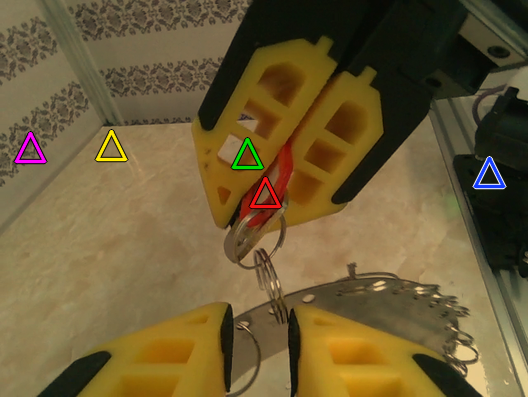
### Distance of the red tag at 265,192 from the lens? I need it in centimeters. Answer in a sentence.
Along the camera's viewing axis, the red tag at 265,192 is 9.4 cm out.

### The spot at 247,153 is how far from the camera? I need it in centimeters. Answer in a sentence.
Relative to the camera, the spot at 247,153 sits at a depth of 10.0 cm.

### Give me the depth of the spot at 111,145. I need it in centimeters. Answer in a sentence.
Relative to the camera, the spot at 111,145 sits at a depth of 69.5 cm.

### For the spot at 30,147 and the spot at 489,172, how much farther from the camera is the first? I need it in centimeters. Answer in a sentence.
Seen from the camera, the spot at 30,147 lies further off than the spot at 489,172 by about 25.8 cm.

